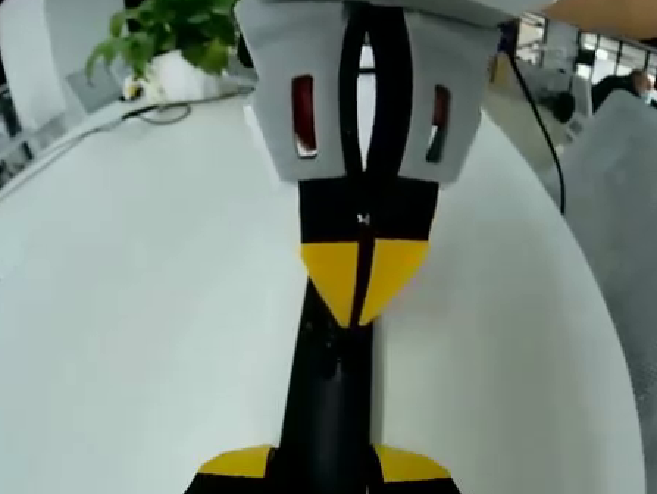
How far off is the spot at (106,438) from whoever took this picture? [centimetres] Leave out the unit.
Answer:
11.2
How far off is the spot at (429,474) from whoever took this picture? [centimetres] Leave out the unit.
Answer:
6.7
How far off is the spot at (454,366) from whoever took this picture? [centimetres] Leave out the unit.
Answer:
14.4
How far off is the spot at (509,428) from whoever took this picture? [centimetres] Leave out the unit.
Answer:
11.5
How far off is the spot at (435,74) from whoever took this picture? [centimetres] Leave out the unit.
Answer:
8.6
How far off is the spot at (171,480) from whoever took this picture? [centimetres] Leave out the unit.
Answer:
10.1
